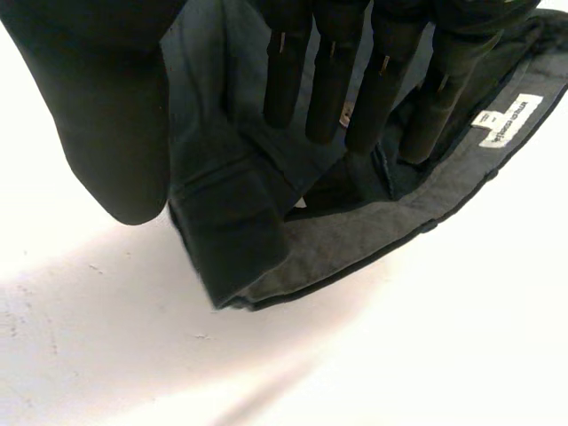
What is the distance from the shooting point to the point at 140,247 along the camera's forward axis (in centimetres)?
18.1

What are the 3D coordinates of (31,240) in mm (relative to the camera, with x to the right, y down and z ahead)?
(-118, 15, 164)

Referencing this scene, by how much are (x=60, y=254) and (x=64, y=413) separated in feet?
0.229

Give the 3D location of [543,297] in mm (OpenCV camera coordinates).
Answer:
(213, 71, 281)

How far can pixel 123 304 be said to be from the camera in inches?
6.70

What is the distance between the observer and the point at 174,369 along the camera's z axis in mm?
170

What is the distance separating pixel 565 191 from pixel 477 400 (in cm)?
23.2

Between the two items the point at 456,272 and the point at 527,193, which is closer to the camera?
the point at 456,272

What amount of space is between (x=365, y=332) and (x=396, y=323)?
24 millimetres

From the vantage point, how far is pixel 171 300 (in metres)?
0.179

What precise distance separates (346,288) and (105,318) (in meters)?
0.135

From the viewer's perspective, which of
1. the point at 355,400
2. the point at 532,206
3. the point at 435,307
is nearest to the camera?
the point at 355,400

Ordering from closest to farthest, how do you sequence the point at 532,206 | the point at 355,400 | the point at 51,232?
the point at 51,232 < the point at 355,400 < the point at 532,206

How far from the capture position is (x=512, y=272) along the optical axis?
0.907ft

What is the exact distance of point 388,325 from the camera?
0.221m

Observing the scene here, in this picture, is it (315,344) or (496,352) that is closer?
(315,344)

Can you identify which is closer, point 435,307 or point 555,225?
point 435,307

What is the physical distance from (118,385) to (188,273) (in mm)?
60

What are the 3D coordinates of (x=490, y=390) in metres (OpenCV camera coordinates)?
(0.143, 0.123, 0.236)

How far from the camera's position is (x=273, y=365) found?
18.8 centimetres

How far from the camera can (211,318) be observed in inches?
7.22

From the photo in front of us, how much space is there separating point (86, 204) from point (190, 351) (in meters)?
0.091

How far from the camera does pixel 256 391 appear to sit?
18.0cm
